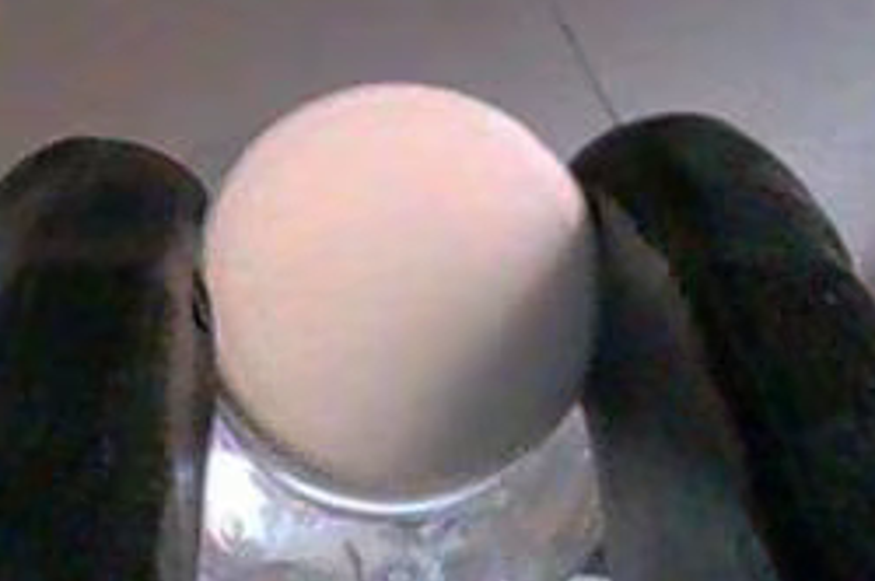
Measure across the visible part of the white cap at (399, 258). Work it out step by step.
Actual span ≈ 2.6 cm
Edge pixels: (374, 85), (433, 494)
Apparent span = sqrt((433 - 374)^2 + (494 - 85)^2) = 413 px
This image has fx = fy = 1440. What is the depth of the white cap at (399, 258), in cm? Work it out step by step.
Depth = focal length * actual span / apparent span = 1440 * 2.6 / 413 = 9.1 cm
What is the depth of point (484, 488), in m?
0.088
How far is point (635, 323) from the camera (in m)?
0.084
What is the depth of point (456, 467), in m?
0.086
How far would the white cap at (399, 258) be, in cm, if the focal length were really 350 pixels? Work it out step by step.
Depth = focal length * actual span / apparent span = 350 * 2.6 / 413 = 2.2 cm
